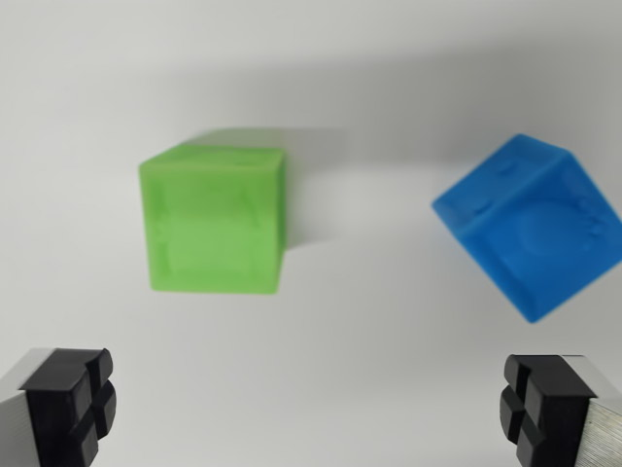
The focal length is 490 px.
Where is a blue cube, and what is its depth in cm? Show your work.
Location: (528, 213)
Edges: (485, 161), (585, 284)
Size in pixels = sqrt((585 - 485)**2 + (284 - 161)**2) = 159 px
Real size ~ 7.1 cm
Depth = focal length * real size / size in pixels = 490 * 7.1 / 159 = 21.9 cm
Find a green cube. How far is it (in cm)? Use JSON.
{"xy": [212, 198], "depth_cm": 19.7}
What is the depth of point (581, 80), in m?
0.231
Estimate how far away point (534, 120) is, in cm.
23.7
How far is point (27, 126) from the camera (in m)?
0.239
